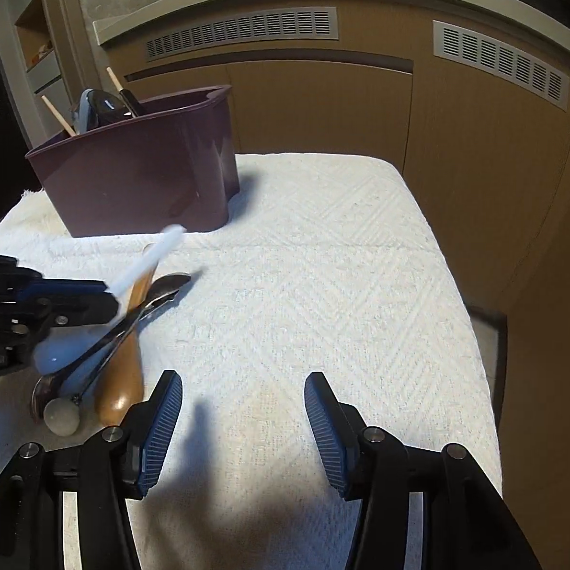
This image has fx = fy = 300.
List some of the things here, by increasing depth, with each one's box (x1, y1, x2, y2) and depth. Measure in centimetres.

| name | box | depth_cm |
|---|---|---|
| wooden spoon | [94, 267, 156, 426] | 14.8 |
| purple plastic bin | [26, 86, 239, 238] | 19.2 |
| metal spoon | [30, 273, 191, 422] | 19.2 |

